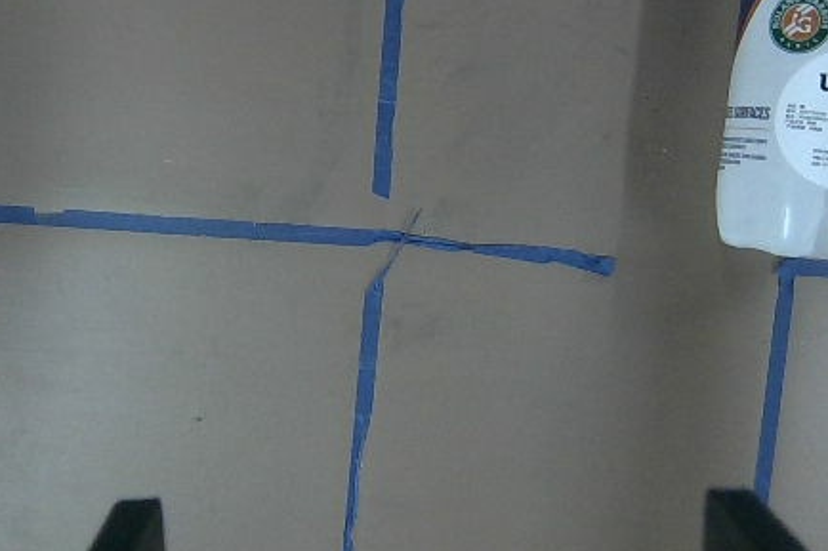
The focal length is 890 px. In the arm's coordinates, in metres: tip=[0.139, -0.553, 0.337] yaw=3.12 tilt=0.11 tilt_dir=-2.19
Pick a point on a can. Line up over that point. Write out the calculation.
Can: at (809, 50)
Going straight down, the gripper lands at: (354, 289)
Offset right in the image ≈ 0.222 m
Offset up in the image ≈ 0.120 m
Image right, in the arm's axes = (cos(yaw), sin(yaw)) = (cos(3.12), sin(3.12)) = (-1.000, 0.022)
Image up, in the arm's axes = (-sin(yaw), cos(yaw)) = (-0.022, -1.000)
Move = offset right · image right + offset up · image up = 0.222 · (-1.000, 0.022) + 0.120 · (-0.022, -1.000) = (-0.225, -0.115) m
New position = tip + move = (0.139, -0.553) + (-0.225, -0.115) = (-0.086, -0.668) m
Distance to move = √((-0.225)² + (-0.115)²) = 0.253 m
Already lined up (within 0.02 m)? 0.253 ≥ 0.02, so no
